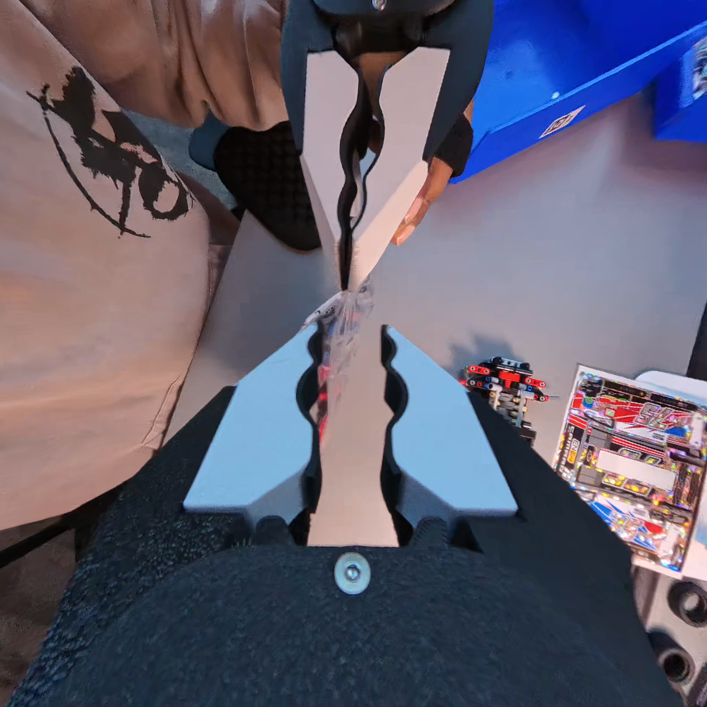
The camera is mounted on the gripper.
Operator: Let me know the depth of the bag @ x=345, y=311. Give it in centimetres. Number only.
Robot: 16.3
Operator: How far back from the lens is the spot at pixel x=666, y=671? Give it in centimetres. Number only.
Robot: 34.0
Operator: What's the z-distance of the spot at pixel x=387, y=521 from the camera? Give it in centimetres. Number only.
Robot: 36.8
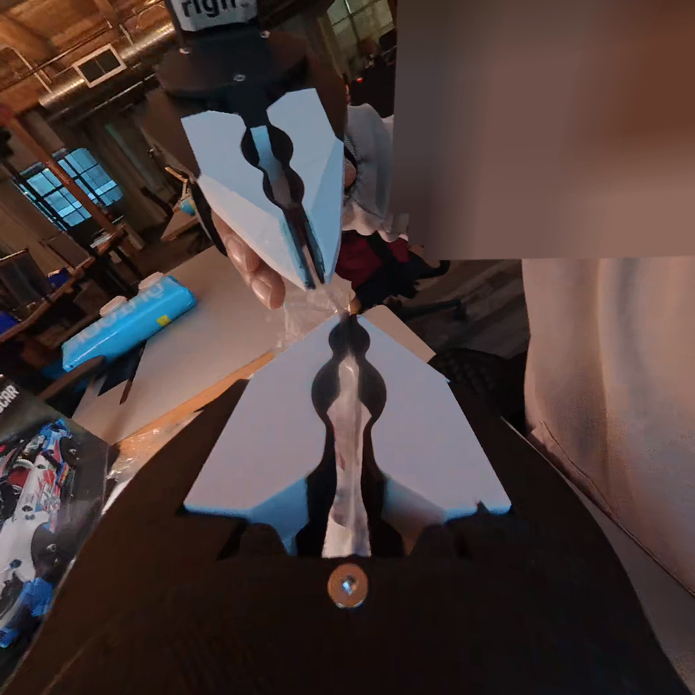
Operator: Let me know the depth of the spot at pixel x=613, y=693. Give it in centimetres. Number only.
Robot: 4.0
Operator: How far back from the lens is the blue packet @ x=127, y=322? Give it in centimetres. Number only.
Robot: 99.9
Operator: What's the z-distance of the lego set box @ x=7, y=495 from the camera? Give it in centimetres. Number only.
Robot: 48.6
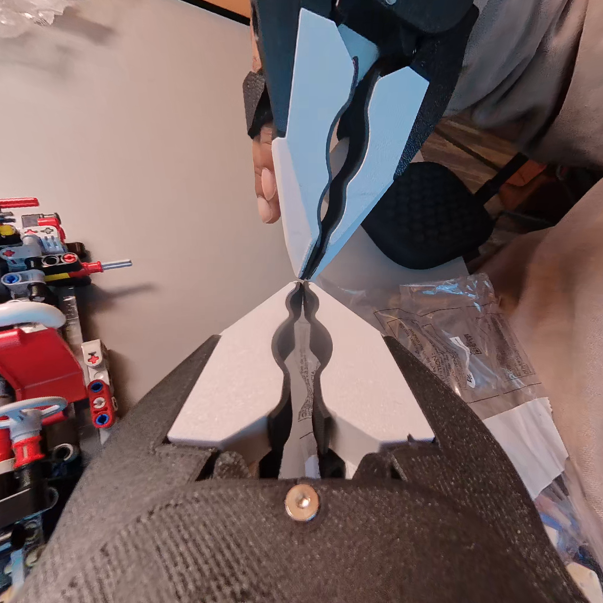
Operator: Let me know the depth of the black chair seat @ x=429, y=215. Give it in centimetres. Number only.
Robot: 29.5
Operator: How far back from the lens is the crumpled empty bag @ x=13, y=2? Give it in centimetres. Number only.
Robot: 24.7
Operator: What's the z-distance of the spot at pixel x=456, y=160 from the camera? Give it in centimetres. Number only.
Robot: 198.0
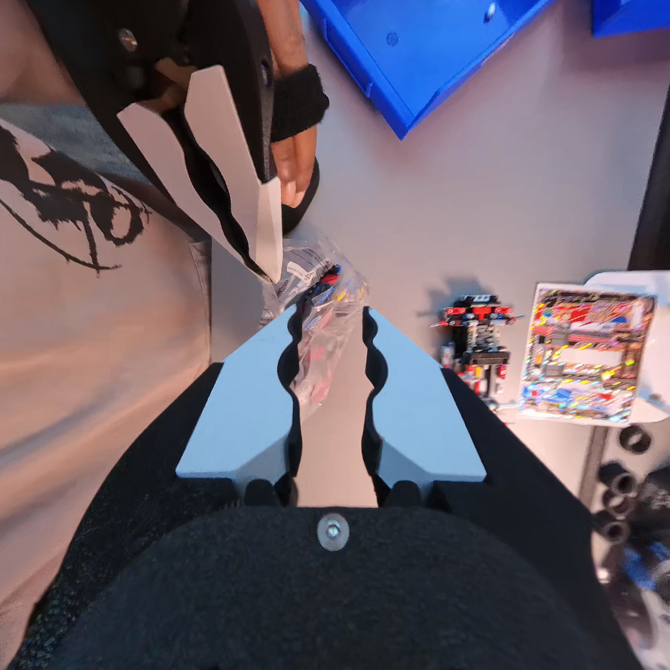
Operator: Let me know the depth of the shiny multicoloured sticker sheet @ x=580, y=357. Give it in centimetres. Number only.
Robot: 40.9
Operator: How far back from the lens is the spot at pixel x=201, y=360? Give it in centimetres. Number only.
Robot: 38.0
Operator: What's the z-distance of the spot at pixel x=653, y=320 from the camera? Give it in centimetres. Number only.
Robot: 39.1
